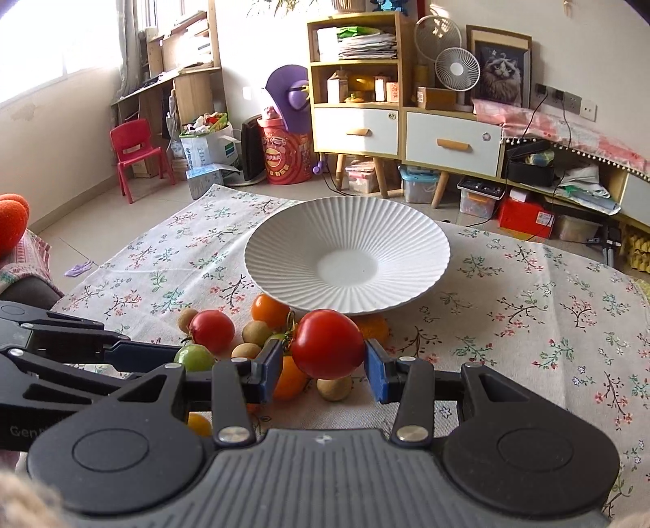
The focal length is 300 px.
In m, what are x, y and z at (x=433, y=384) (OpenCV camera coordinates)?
(0.032, 0.031, 0.079)

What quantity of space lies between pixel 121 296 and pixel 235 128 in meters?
1.514

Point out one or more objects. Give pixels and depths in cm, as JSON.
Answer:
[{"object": "red chair", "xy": [136, 156], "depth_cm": 157.1}, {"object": "white ribbed plate", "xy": [406, 243], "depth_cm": 32.4}, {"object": "floral cloth", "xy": [548, 308], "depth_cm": 24.9}, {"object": "red tomato", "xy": [326, 343], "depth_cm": 12.9}]

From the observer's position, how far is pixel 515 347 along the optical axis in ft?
0.728

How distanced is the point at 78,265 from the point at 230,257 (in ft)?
3.733

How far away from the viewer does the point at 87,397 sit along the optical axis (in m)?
0.068

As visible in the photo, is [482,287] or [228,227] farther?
[228,227]

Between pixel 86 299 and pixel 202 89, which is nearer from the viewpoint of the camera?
pixel 86 299

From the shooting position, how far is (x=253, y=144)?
1362mm

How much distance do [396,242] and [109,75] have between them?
2671 mm

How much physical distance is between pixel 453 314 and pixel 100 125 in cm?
267.6

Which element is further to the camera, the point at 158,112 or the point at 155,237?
the point at 158,112

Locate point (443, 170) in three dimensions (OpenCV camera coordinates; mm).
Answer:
(469, -406, 1053)

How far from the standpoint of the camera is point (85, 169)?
5.671ft

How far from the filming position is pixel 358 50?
2.887ft

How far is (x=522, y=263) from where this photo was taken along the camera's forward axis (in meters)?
0.313

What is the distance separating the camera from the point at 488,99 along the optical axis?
0.951 meters

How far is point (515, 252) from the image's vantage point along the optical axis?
0.331m
